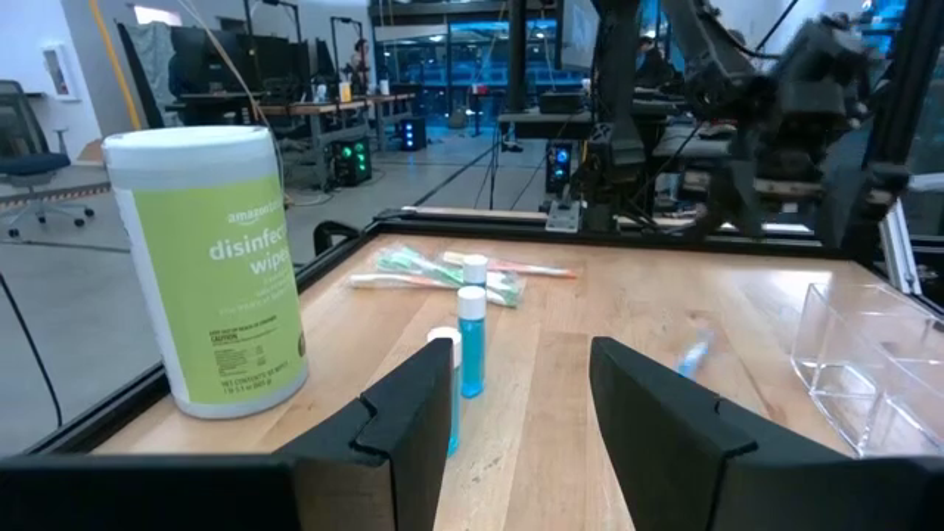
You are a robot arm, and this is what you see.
the green wipes canister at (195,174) forward separation from the jaw tips along the gripper's axis	21.6 cm
lateral correction for the green wipes canister	Left
vertical TCP jog to the green wipes canister in wrist frame	Up 0.8 cm
